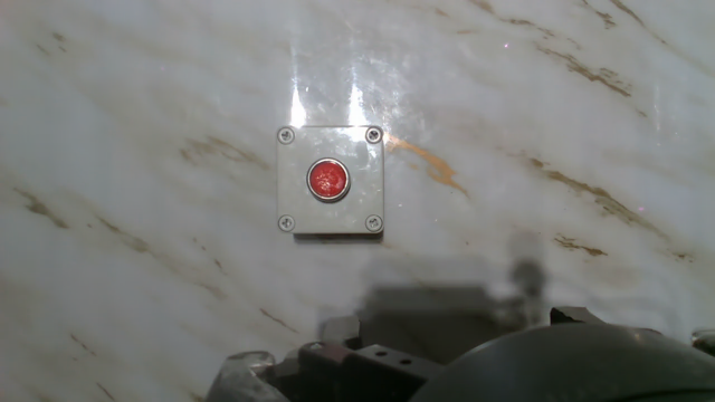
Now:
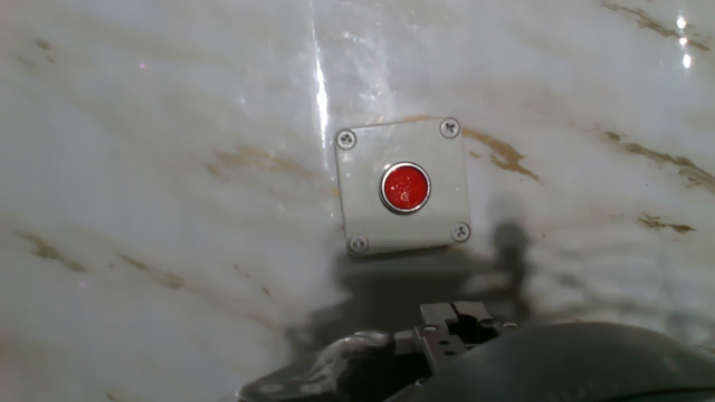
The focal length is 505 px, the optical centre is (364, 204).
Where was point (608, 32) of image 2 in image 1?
[539, 72]
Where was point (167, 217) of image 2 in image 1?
[141, 190]
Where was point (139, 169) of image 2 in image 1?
[123, 146]
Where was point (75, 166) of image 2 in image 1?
[71, 139]
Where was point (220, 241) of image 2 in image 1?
[184, 216]
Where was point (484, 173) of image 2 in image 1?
[419, 183]
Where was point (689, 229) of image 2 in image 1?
[601, 253]
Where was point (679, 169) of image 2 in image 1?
[596, 198]
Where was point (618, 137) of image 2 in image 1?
[541, 165]
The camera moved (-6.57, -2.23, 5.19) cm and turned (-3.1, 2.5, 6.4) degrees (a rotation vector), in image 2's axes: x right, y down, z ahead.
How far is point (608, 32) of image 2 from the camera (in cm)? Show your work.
In image 1: (539, 72)
Lens distortion: small
With the camera's turn undone = (539, 72) rotated by (3.1, -2.5, -6.4) degrees = (500, 27)
Disparity in x = 500 - 608 = -108 px
Pixels from centre = 500 - 364 = 136 px
Depth = (focal length * move right - pixels from centre * move ahead) / disparity = (505 * (-6.57) - 136 * 5.19) / (-108) = (-3317.85 - 705.84) / (-108) = -4023.69 / (-108) = 37.3 cm
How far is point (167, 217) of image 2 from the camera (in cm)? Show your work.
In image 1: (141, 190)
Lens distortion: small
With the camera's turn undone = (141, 190) rotated by (3.1, -2.5, -6.4) degrees = (112, 189)
Disparity in x = 112 - 167 = -55 px
Pixels from centre = 112 - 364 = -252 px
Depth = (focal length * move right - pixels from centre * move ahead) / disparity = (505 * (-6.57) - (-252) * 5.19) / (-55) = (-3317.85 - (-1307.88)) / (-55) = -2009.97 / (-55) = 36.5 cm
